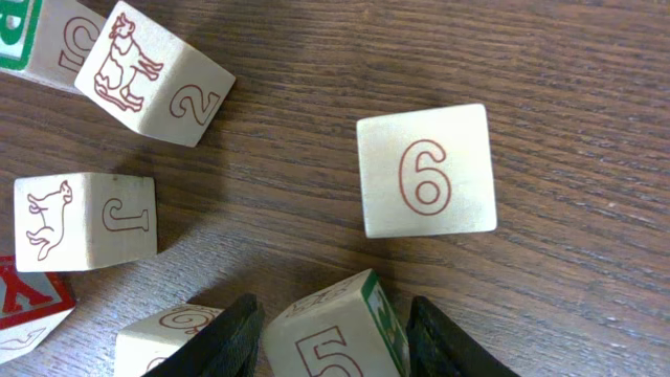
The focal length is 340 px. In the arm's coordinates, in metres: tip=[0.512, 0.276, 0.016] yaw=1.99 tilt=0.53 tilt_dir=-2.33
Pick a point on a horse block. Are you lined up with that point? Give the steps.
Horse block: at (152, 80)
Spot straight below the gripper: (331, 312)
Offset right in the image ≈ -0.052 m
Offset up in the image ≈ 0.066 m
Image right, in the arm's axes = (cos(yaw), sin(yaw)) = (cos(1.99), sin(1.99)) = (-0.407, 0.913)
Image up, in the arm's axes = (-sin(yaw), cos(yaw)) = (-0.913, -0.407)
Move = offset right × image right + offset up × image up = -0.052 × (-0.407, 0.913) + 0.066 × (-0.913, -0.407) = (-0.039, -0.074) m
Goal = tip + move = (0.512, 0.276) + (-0.039, -0.074) = (0.473, 0.202) m
Distance to move = √((-0.039)² + (-0.074)²) = 0.084 m
Lined up (within 0.02 m)? 0.084 ≥ 0.02, so no
